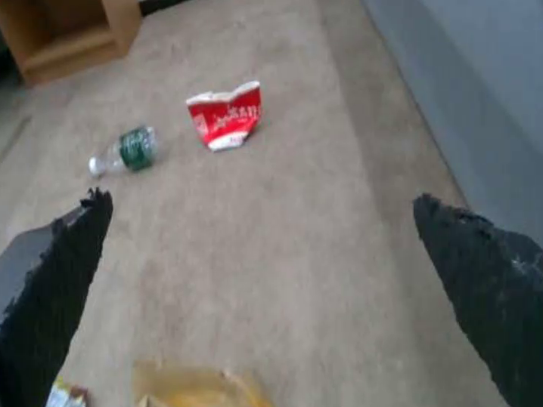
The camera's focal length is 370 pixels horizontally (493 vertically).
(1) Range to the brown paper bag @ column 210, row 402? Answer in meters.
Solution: Roughly 0.421 meters
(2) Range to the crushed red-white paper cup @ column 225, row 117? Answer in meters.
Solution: Roughly 0.795 meters
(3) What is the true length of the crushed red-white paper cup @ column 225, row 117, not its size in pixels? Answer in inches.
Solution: Roughly 5.9 inches
